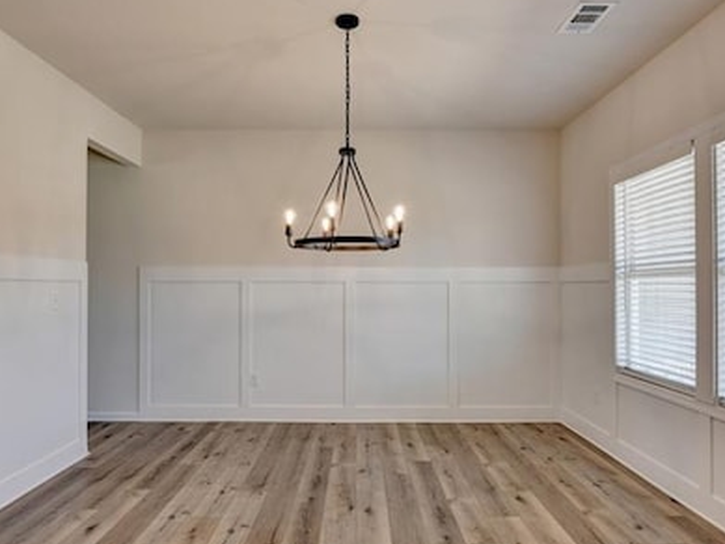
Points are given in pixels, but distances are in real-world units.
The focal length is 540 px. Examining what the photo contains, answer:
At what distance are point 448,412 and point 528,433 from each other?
756mm

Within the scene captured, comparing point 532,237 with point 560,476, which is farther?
point 532,237

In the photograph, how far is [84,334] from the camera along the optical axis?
4077 mm

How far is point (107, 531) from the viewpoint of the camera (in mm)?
2778

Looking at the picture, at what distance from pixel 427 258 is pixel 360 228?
28.1 inches

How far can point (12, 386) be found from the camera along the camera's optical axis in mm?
3215

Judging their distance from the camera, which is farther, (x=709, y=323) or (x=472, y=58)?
(x=472, y=58)

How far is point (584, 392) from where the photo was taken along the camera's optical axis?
4.62 m

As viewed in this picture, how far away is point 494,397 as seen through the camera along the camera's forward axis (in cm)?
514

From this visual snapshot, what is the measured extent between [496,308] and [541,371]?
746 millimetres

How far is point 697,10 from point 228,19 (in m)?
2.55

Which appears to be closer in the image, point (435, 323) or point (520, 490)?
point (520, 490)

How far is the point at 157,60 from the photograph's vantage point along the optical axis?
11.7 feet

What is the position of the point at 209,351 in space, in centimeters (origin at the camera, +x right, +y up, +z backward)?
(-147, -76, -510)

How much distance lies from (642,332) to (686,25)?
1.95 meters

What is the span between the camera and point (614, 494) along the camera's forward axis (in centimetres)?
329

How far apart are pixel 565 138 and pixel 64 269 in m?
4.42

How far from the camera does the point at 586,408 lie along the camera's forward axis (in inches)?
180

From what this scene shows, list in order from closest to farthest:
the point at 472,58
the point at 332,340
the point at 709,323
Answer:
the point at 709,323
the point at 472,58
the point at 332,340

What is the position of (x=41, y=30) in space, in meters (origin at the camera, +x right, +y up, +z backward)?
(-1.88, 1.41, -3.15)

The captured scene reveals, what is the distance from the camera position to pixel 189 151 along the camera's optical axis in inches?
204

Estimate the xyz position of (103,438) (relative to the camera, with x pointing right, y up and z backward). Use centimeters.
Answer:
(-220, -142, -450)

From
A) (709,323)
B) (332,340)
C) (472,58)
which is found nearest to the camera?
(709,323)
